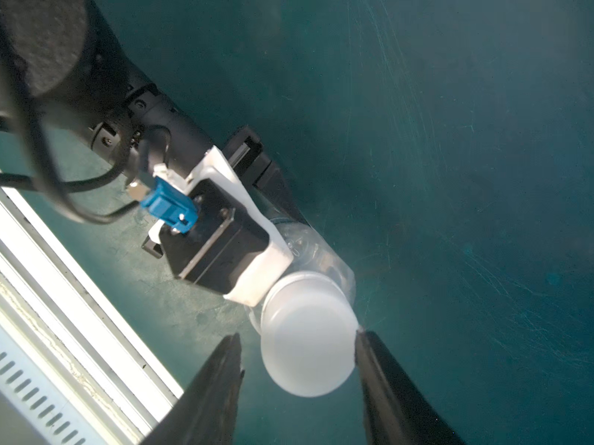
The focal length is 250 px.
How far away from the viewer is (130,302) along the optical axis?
9.98 inches

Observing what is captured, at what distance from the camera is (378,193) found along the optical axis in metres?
0.27

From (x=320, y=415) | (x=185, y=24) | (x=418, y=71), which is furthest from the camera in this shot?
(x=320, y=415)

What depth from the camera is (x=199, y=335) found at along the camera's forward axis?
0.873ft

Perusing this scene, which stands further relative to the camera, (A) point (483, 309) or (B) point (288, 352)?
(A) point (483, 309)

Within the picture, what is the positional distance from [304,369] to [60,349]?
282 millimetres

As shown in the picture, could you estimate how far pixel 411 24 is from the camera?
0.26 meters

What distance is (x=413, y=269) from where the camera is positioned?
28.7 cm

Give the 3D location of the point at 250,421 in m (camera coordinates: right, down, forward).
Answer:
(-0.052, 0.203, 0.284)

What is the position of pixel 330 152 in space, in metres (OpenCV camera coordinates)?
(0.035, -0.069, 0.261)

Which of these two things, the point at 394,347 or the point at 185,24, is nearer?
the point at 185,24

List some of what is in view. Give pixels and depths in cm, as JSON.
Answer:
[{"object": "white cap", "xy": [307, 335], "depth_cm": 10.9}]

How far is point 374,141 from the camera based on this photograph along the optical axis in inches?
10.43

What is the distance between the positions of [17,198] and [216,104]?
8.06 inches

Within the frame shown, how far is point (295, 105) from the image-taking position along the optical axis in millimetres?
251

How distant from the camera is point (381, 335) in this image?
29.2cm

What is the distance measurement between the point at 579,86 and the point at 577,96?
0.01 m

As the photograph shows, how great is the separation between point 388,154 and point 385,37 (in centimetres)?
11.3
